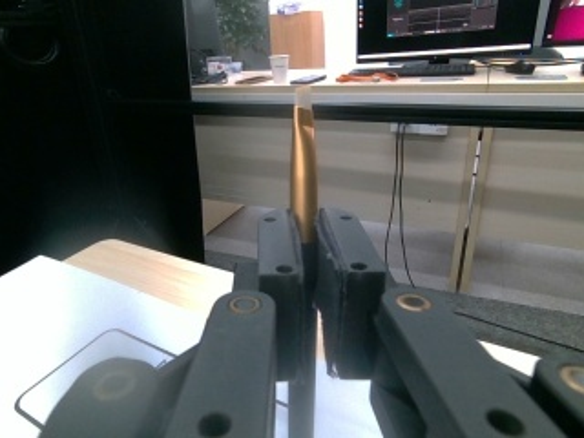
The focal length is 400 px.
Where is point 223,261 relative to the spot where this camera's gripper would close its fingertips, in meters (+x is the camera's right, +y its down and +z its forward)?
(-0.320, 0.191, 1.703)

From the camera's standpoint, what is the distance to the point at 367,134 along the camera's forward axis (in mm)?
1346

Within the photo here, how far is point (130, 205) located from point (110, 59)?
0.546 metres

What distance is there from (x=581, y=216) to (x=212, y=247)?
4.743ft

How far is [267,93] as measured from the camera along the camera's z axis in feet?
4.439

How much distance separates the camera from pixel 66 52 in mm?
1312

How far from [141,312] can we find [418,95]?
98.0 centimetres

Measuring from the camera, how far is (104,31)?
129.4 cm

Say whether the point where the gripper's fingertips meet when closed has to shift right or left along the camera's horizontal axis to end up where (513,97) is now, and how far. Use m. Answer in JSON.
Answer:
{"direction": "right", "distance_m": 0.548}

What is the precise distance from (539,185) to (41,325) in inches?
51.57

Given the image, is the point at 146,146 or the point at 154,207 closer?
the point at 146,146

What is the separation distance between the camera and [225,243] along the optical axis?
6.425 ft

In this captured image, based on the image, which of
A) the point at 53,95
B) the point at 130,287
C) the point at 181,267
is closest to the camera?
the point at 130,287

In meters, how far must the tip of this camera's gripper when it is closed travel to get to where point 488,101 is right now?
0.960

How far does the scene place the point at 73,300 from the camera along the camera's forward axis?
0.420 m

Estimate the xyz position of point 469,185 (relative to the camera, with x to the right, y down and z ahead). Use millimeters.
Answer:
(563, -107, 1291)

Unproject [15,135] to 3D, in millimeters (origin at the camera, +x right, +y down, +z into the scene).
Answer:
(-869, -261, 1189)

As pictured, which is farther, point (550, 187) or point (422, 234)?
point (422, 234)

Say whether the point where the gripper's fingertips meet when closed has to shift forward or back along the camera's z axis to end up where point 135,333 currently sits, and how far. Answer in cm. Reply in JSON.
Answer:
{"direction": "forward", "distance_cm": 25.5}

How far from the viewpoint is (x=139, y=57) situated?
1278 mm

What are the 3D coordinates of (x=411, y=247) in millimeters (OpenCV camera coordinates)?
(455, 108, 1545)

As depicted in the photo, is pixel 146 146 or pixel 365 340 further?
pixel 146 146

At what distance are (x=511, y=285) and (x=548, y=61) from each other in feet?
2.549

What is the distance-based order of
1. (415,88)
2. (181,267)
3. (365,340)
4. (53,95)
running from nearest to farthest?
(365,340), (181,267), (415,88), (53,95)

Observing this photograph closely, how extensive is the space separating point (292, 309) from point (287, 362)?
12 mm

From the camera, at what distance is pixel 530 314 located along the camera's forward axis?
4.523ft

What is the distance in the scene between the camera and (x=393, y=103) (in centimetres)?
93.8
